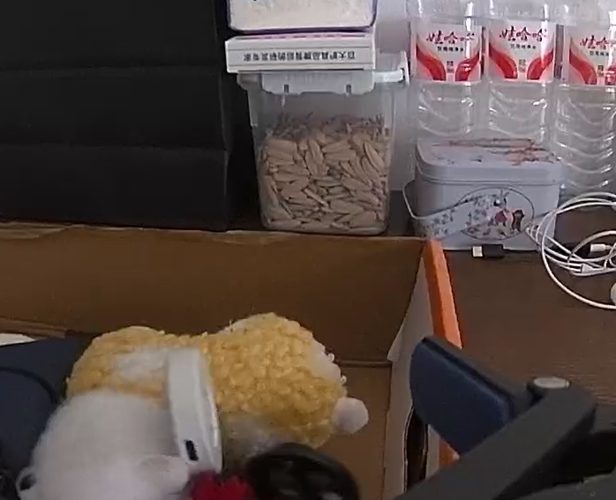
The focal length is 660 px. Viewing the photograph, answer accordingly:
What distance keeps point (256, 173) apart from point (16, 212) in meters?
0.21

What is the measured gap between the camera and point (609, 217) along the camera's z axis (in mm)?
470

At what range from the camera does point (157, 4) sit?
0.44 metres

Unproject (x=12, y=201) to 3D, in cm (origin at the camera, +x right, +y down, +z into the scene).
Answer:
(-25.2, -3.9, 52.2)

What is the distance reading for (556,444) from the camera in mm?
77

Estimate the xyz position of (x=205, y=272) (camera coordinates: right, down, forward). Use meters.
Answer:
(-0.049, 0.011, 0.315)

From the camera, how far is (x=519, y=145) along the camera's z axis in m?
0.48

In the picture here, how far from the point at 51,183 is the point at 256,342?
34.9 centimetres

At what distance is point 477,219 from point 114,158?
0.906 ft

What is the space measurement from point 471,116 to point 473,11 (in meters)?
0.08

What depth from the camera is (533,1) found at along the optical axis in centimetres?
47.7

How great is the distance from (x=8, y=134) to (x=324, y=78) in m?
0.27

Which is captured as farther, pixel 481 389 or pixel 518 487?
pixel 481 389

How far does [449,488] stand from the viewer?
6.9 centimetres

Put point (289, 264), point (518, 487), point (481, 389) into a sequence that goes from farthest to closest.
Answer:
1. point (289, 264)
2. point (481, 389)
3. point (518, 487)

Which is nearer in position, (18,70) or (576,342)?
(576,342)

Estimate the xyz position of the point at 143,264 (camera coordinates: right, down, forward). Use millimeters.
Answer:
(-81, 8, 319)

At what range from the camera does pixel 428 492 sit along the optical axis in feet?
0.22

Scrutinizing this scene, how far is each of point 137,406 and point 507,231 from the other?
32.7 cm

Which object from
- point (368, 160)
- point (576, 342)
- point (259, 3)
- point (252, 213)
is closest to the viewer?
point (576, 342)

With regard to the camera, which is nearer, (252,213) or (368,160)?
(368,160)

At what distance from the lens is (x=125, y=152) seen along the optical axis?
0.49m

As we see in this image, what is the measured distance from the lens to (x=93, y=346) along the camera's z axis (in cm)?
23.4
